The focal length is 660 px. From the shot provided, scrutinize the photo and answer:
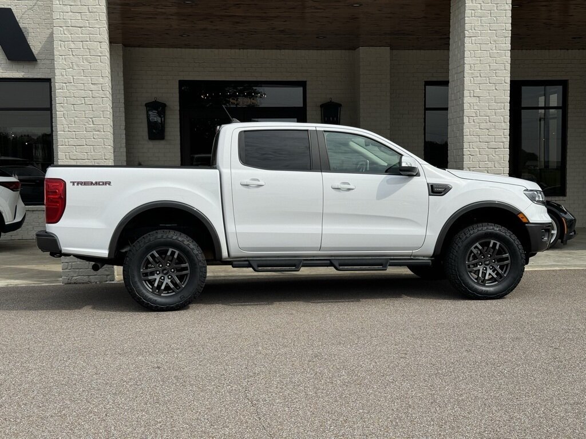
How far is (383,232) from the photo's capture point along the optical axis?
7.29 metres

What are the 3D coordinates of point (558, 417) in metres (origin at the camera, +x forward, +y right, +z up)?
(3.86, 1.56, -1.17)

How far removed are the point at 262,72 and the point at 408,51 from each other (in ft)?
11.8

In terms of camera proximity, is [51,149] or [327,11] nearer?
[327,11]

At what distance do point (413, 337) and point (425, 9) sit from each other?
25.9ft

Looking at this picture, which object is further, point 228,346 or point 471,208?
point 471,208

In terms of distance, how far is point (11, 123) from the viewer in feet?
48.5

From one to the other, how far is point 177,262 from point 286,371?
262 cm

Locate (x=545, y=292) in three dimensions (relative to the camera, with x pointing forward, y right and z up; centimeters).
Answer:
(786, 301, -88)

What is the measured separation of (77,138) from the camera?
8.98m

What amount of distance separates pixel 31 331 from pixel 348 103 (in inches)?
442

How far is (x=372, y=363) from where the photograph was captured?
4.95 m

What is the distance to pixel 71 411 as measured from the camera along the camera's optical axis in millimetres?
4012

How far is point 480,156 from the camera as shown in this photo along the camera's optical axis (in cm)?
980

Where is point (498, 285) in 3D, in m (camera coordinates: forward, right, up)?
(7.43, 2.33, -0.75)

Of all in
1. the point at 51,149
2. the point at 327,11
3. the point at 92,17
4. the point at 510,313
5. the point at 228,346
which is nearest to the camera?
the point at 228,346

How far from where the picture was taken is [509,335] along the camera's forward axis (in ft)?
19.0

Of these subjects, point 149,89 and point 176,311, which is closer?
point 176,311

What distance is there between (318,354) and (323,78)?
11.6m

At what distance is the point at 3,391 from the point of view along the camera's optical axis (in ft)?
14.4

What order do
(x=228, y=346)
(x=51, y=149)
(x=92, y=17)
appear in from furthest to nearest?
(x=51, y=149), (x=92, y=17), (x=228, y=346)

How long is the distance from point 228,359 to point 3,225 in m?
9.39

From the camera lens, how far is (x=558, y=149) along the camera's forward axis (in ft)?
55.2
